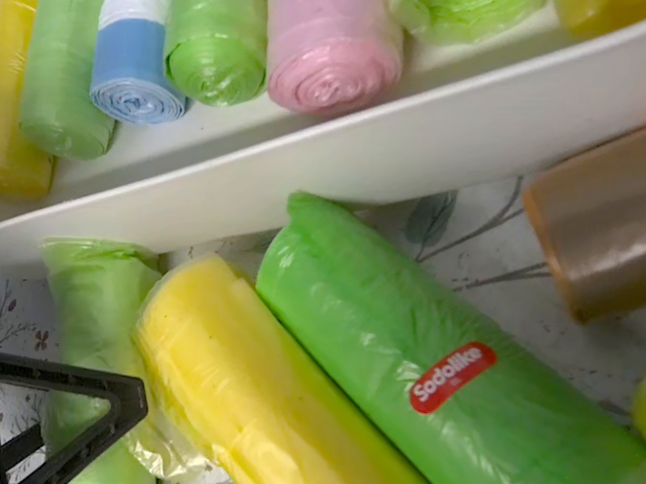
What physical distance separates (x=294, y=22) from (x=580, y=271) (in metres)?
0.126

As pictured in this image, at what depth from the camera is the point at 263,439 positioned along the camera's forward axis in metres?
0.192

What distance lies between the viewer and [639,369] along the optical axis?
0.202 metres

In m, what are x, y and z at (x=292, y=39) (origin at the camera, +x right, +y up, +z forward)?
(-0.014, 0.067, 0.236)

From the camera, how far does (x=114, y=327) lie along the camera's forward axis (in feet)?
0.785

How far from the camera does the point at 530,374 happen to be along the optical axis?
0.596 feet

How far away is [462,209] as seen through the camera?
0.239 m

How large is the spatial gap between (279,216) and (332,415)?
7.9cm

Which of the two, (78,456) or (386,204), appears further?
(386,204)

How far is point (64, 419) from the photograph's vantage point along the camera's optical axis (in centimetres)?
19.8

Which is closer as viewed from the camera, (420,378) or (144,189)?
(420,378)

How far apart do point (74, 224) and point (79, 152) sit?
0.322ft

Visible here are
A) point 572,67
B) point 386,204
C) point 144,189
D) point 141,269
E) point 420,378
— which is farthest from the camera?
point 141,269

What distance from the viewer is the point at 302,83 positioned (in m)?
0.244

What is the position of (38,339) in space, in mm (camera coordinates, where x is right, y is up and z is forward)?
(-162, -50, 319)

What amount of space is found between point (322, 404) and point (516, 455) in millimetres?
57

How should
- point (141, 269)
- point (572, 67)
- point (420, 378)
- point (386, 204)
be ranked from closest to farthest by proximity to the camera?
point (572, 67) → point (420, 378) → point (386, 204) → point (141, 269)

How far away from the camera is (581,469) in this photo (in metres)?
0.162

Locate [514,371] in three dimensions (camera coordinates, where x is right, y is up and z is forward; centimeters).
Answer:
(5.0, -3.4, 18.1)

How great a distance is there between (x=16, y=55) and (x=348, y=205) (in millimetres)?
220

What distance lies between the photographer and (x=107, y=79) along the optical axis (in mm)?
282

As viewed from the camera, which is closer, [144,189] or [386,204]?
[144,189]

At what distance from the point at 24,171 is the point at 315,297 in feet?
0.676
